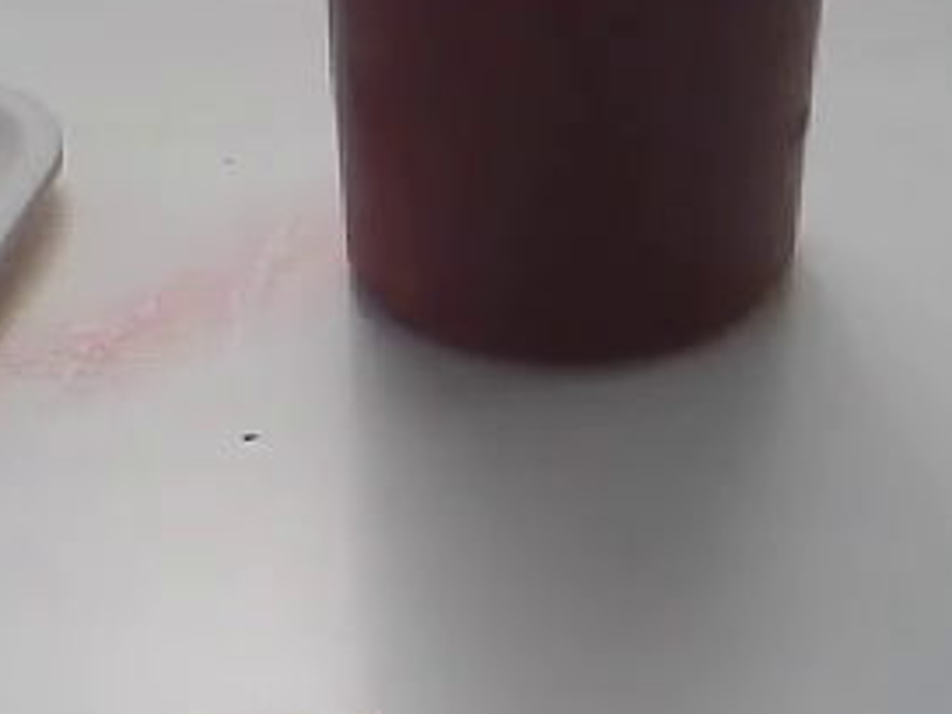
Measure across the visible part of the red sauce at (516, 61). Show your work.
Actual span ≈ 6.5 cm
Opposite edges: (334, 65), (810, 56)
Span in the image = √((810 − 334)² + (65 − 56)²) = 476 px
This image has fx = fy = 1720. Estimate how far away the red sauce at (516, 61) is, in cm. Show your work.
Distance from the camera = focal length × actual span / span in the image = 1720 × 6.5 / 476 = 23.5 cm
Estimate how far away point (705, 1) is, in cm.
21.5
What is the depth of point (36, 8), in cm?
37.7
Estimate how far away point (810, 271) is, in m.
0.267
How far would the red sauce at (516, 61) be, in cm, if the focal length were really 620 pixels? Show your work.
Distance from the camera = focal length × actual span / span in the image = 620 × 6.5 / 476 = 8.5 cm
